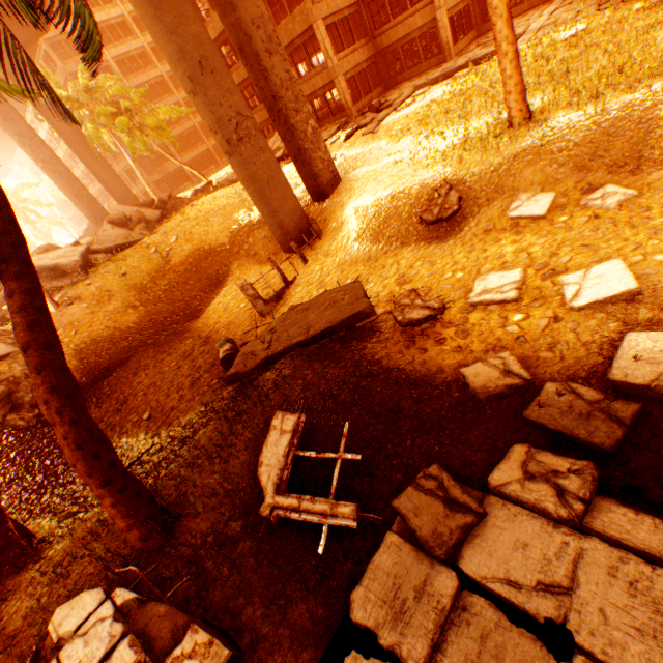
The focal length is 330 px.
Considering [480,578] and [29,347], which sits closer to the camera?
[480,578]

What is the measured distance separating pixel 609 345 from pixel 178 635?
616cm

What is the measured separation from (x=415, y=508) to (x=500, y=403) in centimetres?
199

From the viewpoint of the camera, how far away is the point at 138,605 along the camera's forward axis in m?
3.58

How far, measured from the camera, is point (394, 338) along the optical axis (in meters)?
7.07

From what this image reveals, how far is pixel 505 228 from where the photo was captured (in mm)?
8242

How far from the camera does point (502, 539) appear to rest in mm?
3070

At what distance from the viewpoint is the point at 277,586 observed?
3.84 metres

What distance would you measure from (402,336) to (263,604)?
5.01 metres

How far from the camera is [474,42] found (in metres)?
22.9

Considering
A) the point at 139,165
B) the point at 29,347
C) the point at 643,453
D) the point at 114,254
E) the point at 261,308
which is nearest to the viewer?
the point at 643,453

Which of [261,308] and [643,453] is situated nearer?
[643,453]

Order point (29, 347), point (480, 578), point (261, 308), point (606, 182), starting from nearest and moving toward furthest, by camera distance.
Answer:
1. point (480, 578)
2. point (29, 347)
3. point (606, 182)
4. point (261, 308)

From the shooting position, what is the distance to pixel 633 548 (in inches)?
107

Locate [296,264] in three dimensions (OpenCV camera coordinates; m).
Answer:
(-1.44, -2.77, 13.73)

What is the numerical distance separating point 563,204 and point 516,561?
8010 millimetres

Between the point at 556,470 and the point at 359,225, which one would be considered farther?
the point at 359,225

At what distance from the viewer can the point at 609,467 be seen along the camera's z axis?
3.41 m

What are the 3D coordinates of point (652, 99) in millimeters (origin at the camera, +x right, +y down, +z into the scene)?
(7450, -5380, 7703)

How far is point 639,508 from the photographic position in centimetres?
300

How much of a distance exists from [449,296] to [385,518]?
445cm

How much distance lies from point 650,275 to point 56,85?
147 ft

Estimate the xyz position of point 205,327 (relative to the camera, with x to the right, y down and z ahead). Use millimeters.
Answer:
(-4957, -143, 13055)
